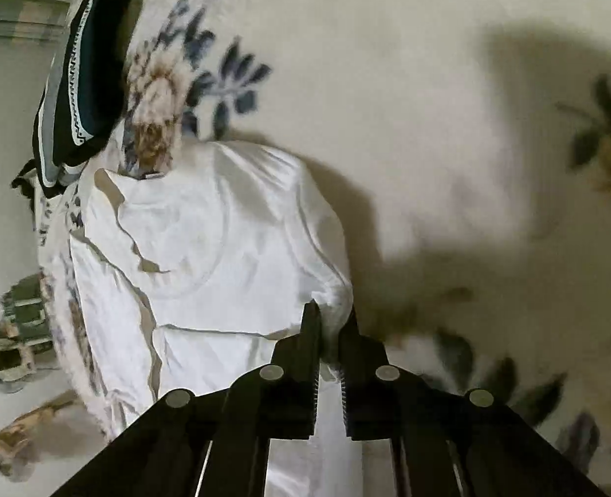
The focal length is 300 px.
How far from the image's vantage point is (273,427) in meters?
0.070

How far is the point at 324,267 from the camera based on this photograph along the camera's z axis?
0.120 m

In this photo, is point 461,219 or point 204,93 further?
point 204,93

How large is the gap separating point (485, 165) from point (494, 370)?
0.081m

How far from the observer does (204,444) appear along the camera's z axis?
6.5 centimetres

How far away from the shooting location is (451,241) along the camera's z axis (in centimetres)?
10.3

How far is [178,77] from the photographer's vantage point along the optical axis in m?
0.181

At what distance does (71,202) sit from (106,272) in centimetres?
18.0

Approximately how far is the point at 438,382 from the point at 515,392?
0.035 metres

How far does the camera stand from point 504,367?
9.5 centimetres

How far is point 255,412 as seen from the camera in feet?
0.220

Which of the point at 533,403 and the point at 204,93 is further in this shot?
the point at 204,93

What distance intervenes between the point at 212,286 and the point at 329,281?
0.085m

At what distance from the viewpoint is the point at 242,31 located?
0.472 feet

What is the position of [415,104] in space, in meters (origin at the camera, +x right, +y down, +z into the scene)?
(0.042, -0.056, 0.103)

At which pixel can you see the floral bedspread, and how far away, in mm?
(454,48), 89 mm

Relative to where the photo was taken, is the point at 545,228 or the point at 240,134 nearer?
the point at 545,228

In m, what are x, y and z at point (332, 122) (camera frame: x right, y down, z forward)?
(0.011, -0.055, 0.123)
